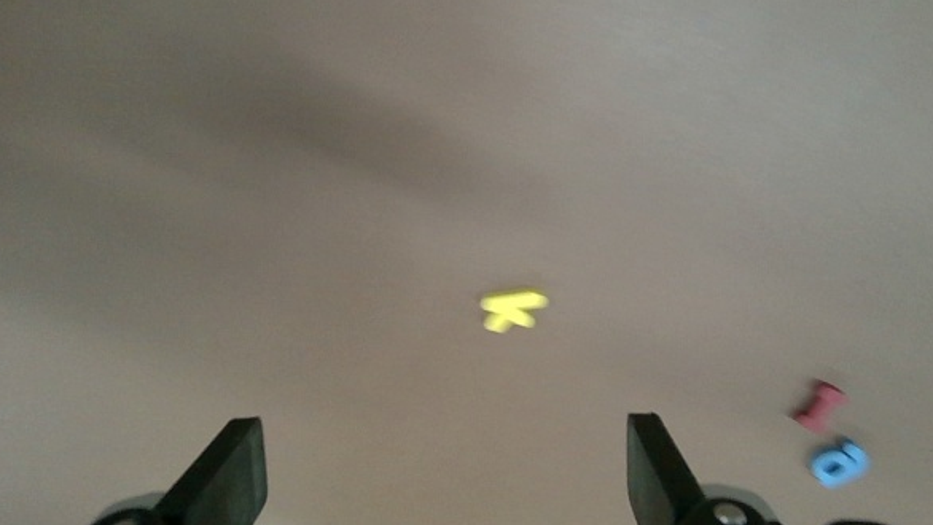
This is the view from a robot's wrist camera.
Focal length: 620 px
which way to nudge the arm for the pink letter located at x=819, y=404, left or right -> The pink letter located at x=819, y=404? right.
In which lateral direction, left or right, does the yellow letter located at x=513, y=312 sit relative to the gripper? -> Right!
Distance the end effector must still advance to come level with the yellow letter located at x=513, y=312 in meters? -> Close to 0.203m.
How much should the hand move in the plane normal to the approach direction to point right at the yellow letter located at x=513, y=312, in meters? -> The gripper should go 0.028m right and 0.031m down.
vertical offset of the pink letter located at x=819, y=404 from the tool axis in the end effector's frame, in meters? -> Move the gripper 0.098m down.
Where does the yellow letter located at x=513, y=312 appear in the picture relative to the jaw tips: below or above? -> The yellow letter located at x=513, y=312 appears above the jaw tips in the picture.
